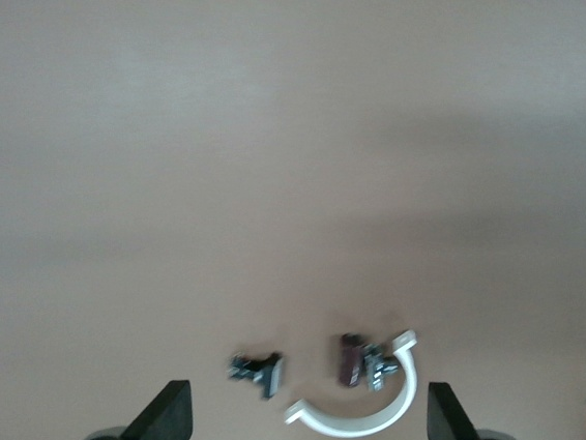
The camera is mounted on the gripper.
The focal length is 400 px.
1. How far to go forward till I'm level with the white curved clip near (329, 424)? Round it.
Looks like 0.35 m.
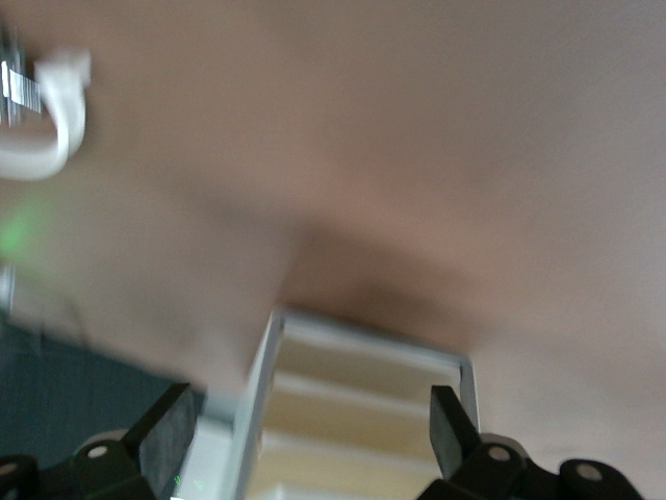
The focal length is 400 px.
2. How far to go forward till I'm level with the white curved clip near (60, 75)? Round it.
Looks like 0.11 m.
